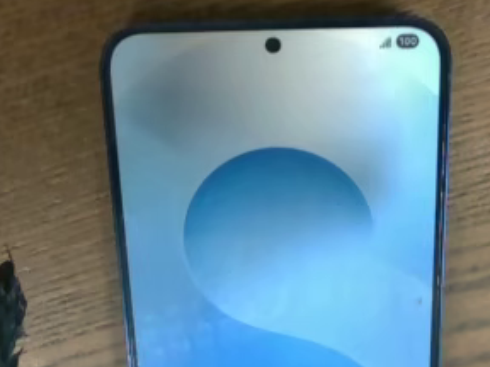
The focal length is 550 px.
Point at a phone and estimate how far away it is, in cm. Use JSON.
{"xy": [276, 119], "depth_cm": 12.7}
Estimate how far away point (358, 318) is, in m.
0.136
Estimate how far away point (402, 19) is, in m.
0.126
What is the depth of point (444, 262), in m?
0.142
